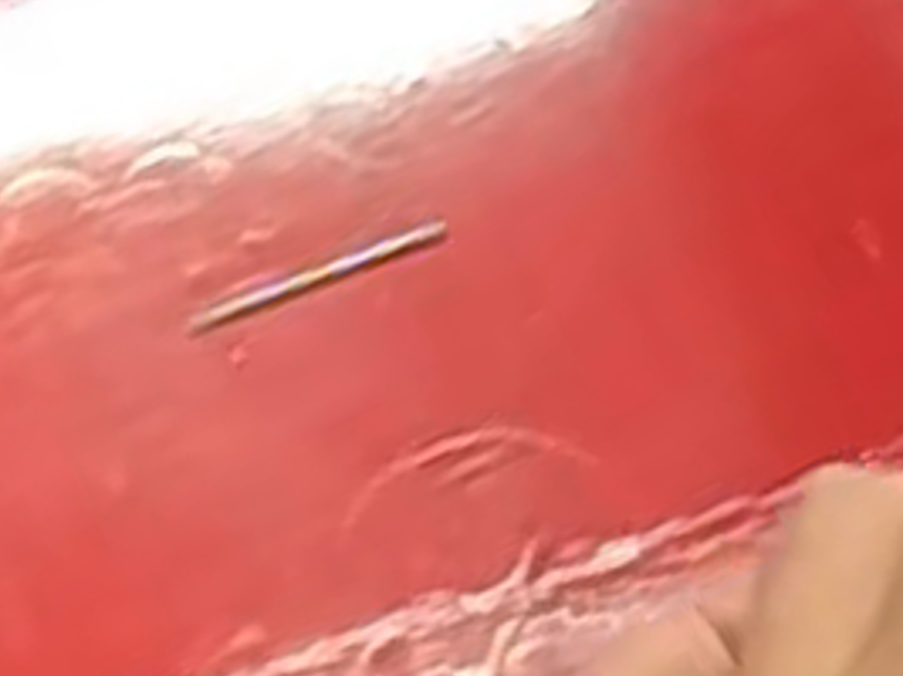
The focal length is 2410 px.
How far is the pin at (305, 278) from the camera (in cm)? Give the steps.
Edge pixels: (188, 326), (449, 231)
Actual span ≈ 4.4 cm
Apparent span = √((449 − 188)² + (326 − 231)²) = 278 px
Depth = focal length × actual span / apparent span = 2410 × 4.4 / 278 = 38.1 cm
